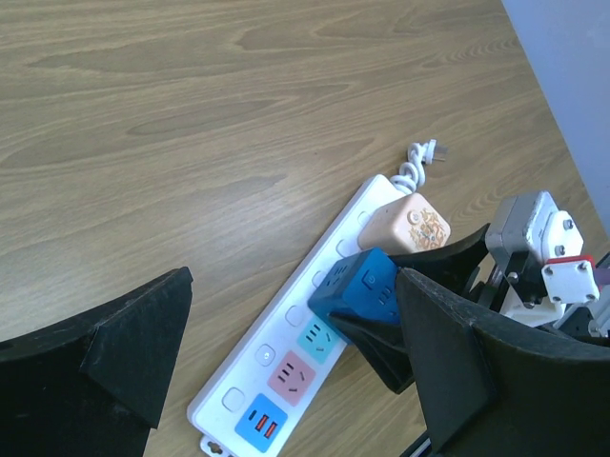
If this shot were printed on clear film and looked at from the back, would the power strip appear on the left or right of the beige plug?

right

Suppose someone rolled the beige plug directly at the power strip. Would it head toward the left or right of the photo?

left

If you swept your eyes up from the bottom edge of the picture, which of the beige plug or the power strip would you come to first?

the power strip

